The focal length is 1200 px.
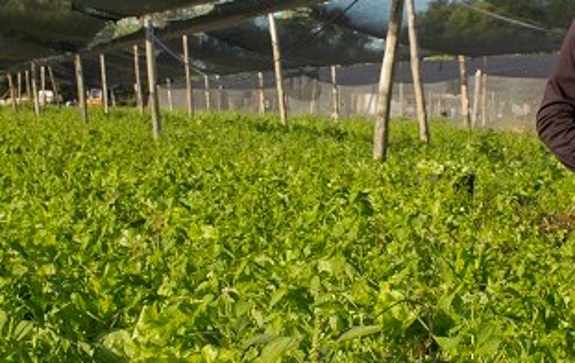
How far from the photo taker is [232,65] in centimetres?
2921

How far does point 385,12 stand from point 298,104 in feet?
81.3

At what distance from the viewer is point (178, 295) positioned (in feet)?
10.2

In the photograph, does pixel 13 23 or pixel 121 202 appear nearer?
pixel 121 202

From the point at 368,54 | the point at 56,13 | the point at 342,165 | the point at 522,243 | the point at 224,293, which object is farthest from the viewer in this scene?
the point at 368,54

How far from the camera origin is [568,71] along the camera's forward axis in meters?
3.30

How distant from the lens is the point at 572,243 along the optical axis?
4.81m

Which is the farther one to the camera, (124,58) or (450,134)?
(124,58)

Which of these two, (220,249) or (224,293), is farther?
(220,249)

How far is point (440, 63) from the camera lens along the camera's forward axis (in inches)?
1081

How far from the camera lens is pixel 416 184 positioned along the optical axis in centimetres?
756

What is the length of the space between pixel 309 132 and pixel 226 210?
468 inches

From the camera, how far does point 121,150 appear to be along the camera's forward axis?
35.0ft

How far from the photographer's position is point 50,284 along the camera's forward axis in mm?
3068

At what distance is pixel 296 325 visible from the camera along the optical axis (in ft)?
8.17

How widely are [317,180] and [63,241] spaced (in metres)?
2.81

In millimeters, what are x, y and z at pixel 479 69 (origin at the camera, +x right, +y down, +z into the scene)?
(3804, -2219, 23558)

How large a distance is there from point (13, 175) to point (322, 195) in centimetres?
211

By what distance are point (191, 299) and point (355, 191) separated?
7.28 feet

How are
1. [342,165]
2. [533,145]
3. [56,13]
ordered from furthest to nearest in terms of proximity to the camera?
[56,13] > [533,145] > [342,165]

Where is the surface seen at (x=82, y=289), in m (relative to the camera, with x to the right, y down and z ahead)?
(-0.54, 0.29, 3.24)

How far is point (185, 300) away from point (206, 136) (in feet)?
38.0

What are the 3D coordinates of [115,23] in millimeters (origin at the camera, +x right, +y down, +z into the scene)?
(-2233, -2061, 15974)
